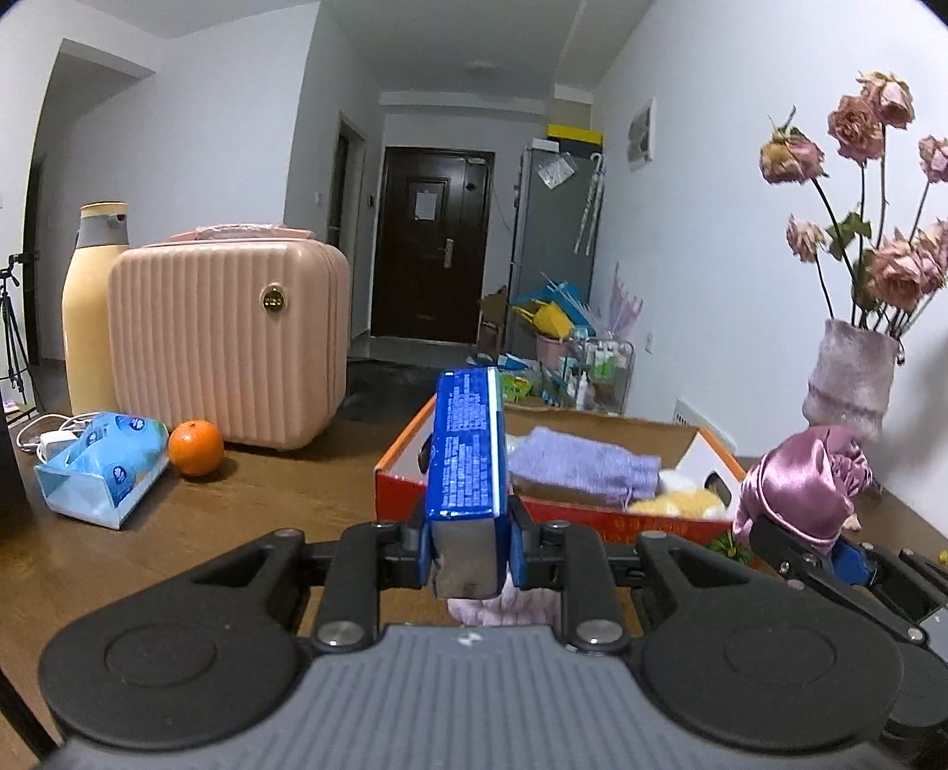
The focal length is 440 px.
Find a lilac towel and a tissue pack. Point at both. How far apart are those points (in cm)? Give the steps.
Lilac towel: pixel (607, 471), depth ~ 38.1 cm
Tissue pack: pixel (466, 498), depth ~ 12.4 cm
Difference across the image ~ 12.9 cm
Depth difference = 38.1 - 12.4 = 25.7 cm
Straight-line distance = sqrt(difference across the image**2 + depth difference**2) = sqrt(12.9**2 + 25.7**2) = 28.8 cm
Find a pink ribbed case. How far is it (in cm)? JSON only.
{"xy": [231, 335], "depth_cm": 42.6}
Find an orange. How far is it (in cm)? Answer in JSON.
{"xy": [195, 445], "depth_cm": 38.9}
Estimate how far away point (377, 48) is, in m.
2.79
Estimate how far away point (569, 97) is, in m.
3.09
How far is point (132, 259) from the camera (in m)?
0.39
